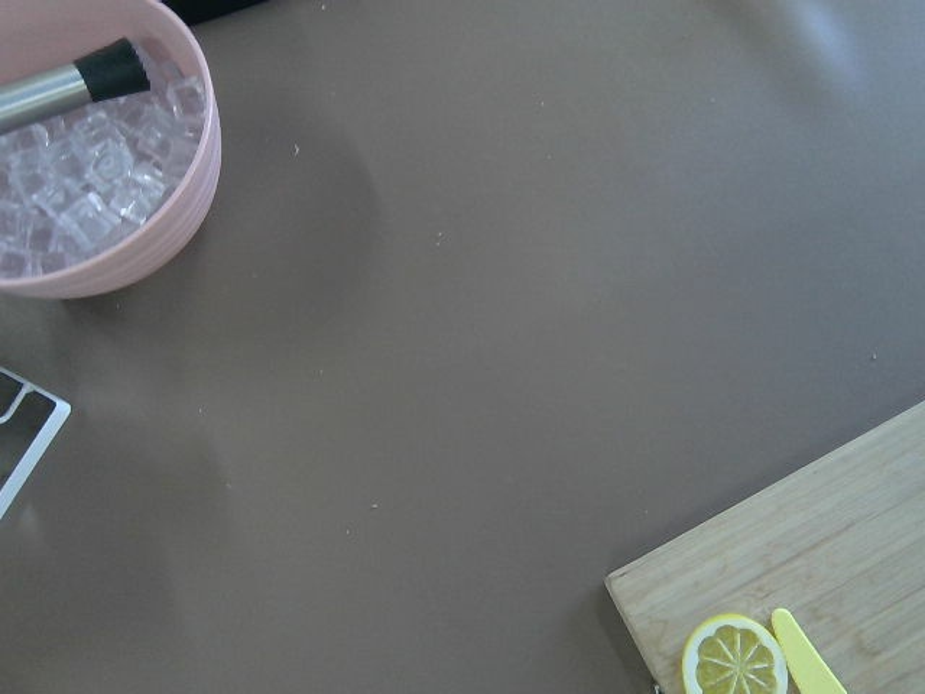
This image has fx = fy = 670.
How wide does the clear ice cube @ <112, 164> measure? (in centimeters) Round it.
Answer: Close to 3 cm.
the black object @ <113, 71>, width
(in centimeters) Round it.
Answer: 3 cm, roughly.
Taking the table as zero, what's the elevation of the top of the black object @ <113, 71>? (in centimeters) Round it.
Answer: Its top is 11 cm up.
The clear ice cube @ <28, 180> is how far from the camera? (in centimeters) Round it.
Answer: 38 cm.
